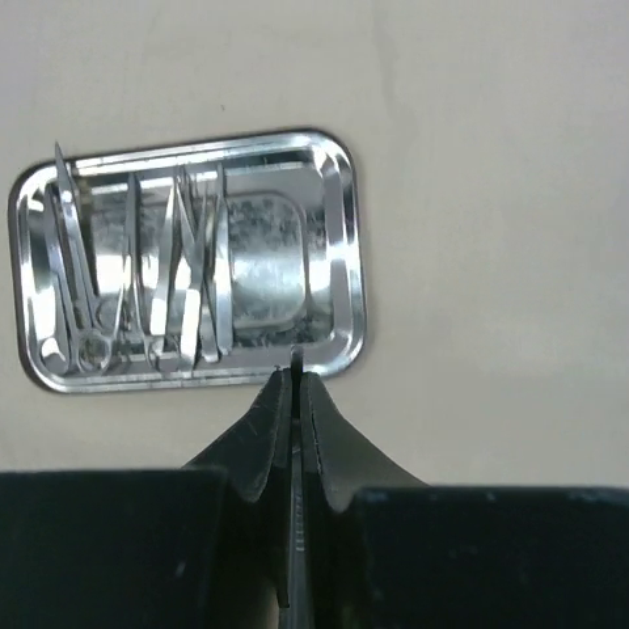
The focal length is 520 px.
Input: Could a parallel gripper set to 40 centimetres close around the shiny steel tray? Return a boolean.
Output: true
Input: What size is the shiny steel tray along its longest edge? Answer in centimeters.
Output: 24.2 centimetres
